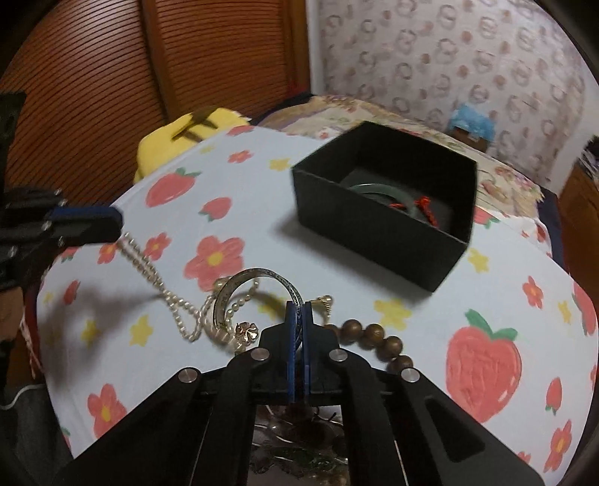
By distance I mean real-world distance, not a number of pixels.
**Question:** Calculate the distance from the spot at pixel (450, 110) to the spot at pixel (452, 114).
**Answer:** 3.6 cm

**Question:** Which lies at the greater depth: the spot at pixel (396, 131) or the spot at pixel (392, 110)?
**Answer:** The spot at pixel (392, 110)

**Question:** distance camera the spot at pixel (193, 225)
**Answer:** 21.2 cm

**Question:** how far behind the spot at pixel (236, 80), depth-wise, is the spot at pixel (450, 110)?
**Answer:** 48.5 cm

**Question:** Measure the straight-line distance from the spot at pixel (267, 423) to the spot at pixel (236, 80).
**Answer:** 111.2 cm

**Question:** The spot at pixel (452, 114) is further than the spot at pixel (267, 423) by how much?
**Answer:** 117.4 cm

